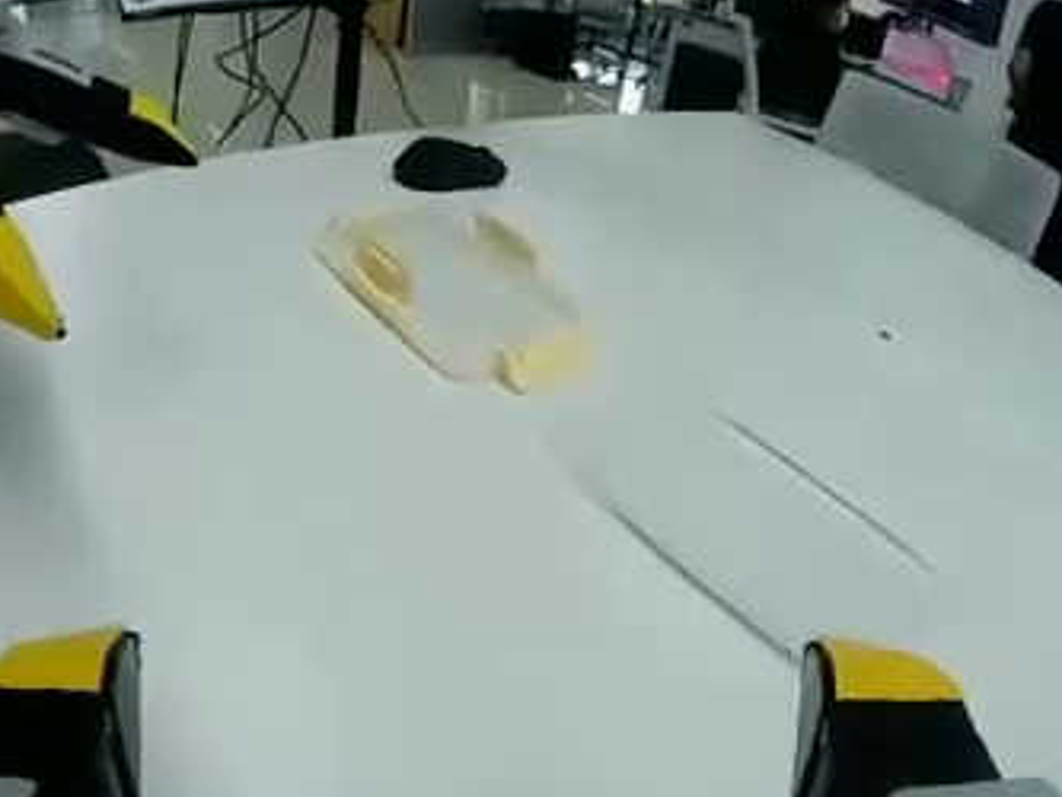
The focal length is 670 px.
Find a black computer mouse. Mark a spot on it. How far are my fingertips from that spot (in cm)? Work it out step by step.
Where the fingertips would meet: at (511, 589), depth ~ 12.8 cm
Black computer mouse: at (435, 164), depth ~ 56.8 cm
Forward = object depth - fingertip depth = 56.8 - 12.8 = 44.0 cm
Right of the fingertips ~ -2.9 cm
Down from the fingertips ~ -18.7 cm
Total distance = sqrt(forward**2 + right**2 + down**2) = sqrt(44.0**2 + (-2.9)**2 + (-18.7)**2) = 47.9 cm
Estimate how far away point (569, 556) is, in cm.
26.3
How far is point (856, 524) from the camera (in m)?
0.289
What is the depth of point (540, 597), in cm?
24.4
